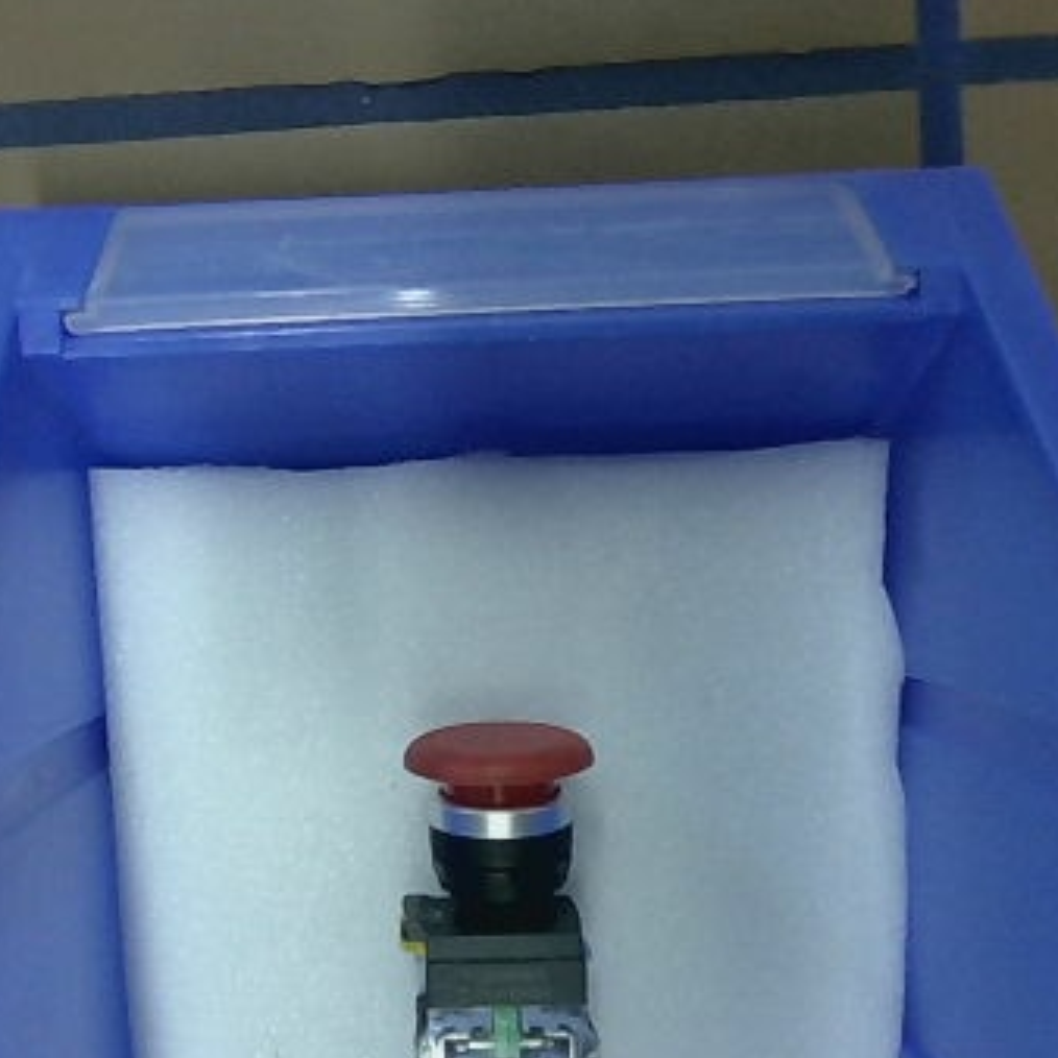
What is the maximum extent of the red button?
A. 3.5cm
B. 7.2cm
A.
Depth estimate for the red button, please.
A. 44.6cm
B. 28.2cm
B.
